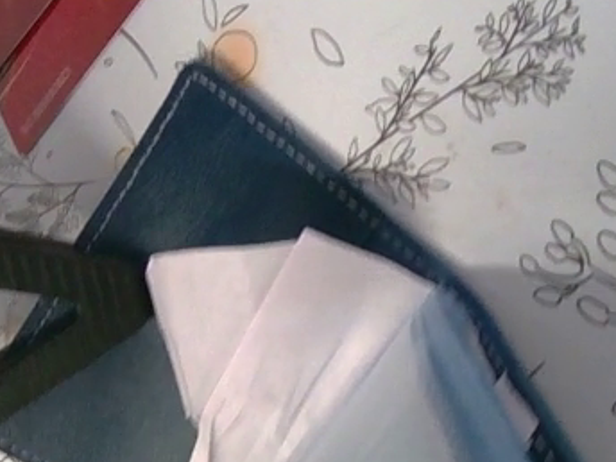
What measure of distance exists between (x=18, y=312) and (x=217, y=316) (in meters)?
0.092

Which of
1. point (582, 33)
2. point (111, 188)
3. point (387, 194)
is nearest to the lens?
point (582, 33)

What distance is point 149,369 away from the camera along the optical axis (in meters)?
0.179

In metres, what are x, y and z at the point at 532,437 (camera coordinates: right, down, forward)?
(0.039, 0.037, 0.135)

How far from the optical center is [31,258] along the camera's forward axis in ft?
0.536

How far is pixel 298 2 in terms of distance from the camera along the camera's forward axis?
6.28 inches

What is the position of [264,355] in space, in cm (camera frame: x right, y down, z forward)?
(-0.9, 2.5, 15.5)

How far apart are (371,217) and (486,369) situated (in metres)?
0.036

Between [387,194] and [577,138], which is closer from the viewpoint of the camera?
[577,138]

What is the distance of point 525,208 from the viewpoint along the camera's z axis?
13.5 cm

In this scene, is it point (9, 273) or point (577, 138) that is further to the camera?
point (9, 273)

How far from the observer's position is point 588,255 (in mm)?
130

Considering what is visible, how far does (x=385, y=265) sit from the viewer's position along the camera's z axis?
14.4cm

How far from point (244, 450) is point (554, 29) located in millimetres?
98

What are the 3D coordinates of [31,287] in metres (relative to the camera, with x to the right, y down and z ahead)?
(-0.060, 0.012, 0.164)

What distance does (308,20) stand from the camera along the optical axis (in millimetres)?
158

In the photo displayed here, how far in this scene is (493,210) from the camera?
0.139 metres

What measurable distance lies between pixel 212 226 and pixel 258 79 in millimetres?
33

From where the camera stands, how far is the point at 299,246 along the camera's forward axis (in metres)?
0.153

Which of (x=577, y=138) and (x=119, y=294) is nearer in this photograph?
(x=577, y=138)

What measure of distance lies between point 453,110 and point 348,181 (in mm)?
25

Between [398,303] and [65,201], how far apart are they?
108 mm

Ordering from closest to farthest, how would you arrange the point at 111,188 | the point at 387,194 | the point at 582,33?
the point at 582,33 → the point at 387,194 → the point at 111,188
